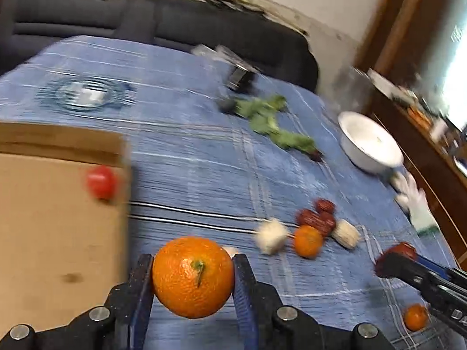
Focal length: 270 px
If y counts upward from the bottom of the image, does max(y of the large orange tangerine at (193, 276), y of the red tomato at (102, 181)) equal the y of the large orange tangerine at (193, 276)?
Answer: No
To carry something from the large orange tangerine at (193, 276) over to the red tomato at (102, 181), which direction in the camera image does the arm travel, left or right?
Answer: Left
To slide the large orange tangerine at (193, 276) toward the red tomato at (102, 181), which way do I push it, left or right, from the camera's view?
Answer: Left
If the two objects were slid sideways until they lined up along the camera's line of sight, which would be blocked from view, the red tomato at (102, 181) or the large orange tangerine at (193, 276)?
Answer: The red tomato
